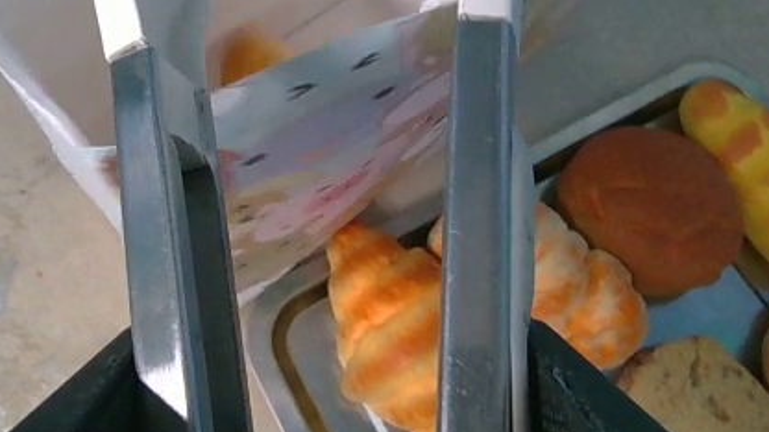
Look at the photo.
If a crop mistakenly cut the brown slice at (732, 431) out of the photo, which half was kept, right or left? Answer: Left.
Which side edge of the image, left or right, would the brown slice at (732, 431) reach if pushed sideways along the longest route out? Answer: Left.
Tearing strips off a print of this image starting at its top, which of the brown slice at (732, 431) or the brown bun at (649, 204) is torn away first? Answer: The brown bun.
